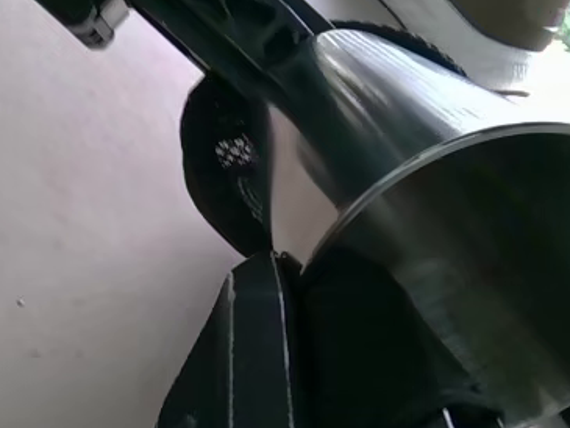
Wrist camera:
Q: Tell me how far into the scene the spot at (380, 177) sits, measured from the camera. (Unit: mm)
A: 80 millimeters.
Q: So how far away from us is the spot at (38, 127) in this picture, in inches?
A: 9.4 inches.
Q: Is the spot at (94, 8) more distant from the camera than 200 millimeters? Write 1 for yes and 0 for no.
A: 0
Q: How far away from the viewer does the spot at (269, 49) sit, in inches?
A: 5.0 inches.
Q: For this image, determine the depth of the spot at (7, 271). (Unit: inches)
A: 7.5 inches.
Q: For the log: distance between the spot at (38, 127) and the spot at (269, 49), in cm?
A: 14.7 centimeters.
